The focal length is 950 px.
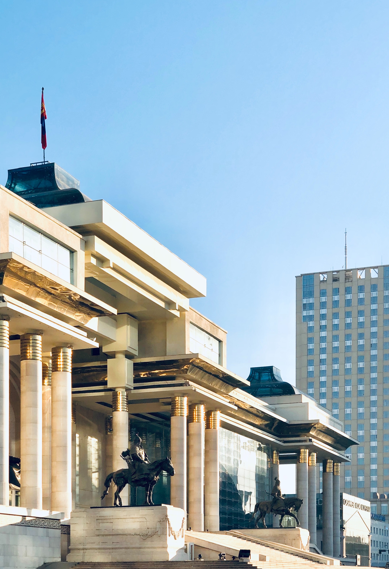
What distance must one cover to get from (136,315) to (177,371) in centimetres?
472

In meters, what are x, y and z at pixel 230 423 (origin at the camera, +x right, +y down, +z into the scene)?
(2.98, 11.66, 79.22)

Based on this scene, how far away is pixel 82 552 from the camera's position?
157 feet

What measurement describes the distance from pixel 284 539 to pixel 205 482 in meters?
8.10

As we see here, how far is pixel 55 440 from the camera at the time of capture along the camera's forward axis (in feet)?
165

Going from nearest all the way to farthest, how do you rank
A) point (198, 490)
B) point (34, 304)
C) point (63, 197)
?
point (34, 304)
point (63, 197)
point (198, 490)

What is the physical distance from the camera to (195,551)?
54.1 meters

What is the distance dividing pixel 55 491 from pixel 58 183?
63.8 feet

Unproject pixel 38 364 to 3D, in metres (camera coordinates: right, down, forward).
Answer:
(-7.85, 4.03, 47.89)

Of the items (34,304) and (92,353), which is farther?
(92,353)

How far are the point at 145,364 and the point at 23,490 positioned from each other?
19.3 metres

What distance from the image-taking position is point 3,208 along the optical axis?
149ft

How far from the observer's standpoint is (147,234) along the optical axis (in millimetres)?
59519

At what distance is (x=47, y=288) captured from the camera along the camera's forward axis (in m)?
47.0

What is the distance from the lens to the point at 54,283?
46.8 metres

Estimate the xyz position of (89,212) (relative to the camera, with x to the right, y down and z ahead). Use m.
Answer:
(-5.98, -4.11, 54.24)

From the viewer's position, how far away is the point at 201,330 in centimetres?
6910

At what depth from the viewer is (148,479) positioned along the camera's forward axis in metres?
49.2

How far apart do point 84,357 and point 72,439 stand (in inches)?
228

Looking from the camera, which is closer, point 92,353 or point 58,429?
point 58,429

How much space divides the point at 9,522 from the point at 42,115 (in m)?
27.1

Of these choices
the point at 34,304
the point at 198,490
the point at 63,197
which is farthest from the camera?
the point at 198,490
